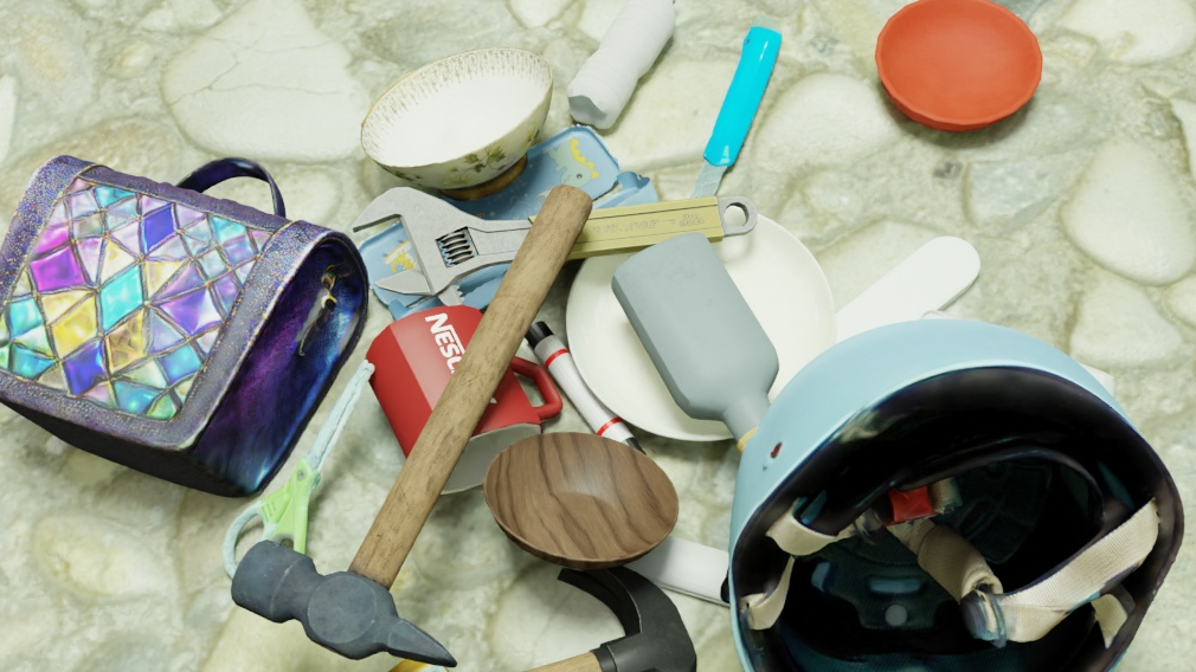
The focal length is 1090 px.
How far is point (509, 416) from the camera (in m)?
0.681
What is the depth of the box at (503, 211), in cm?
79.1
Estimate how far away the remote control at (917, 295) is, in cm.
76.2
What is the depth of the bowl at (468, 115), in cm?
79.5
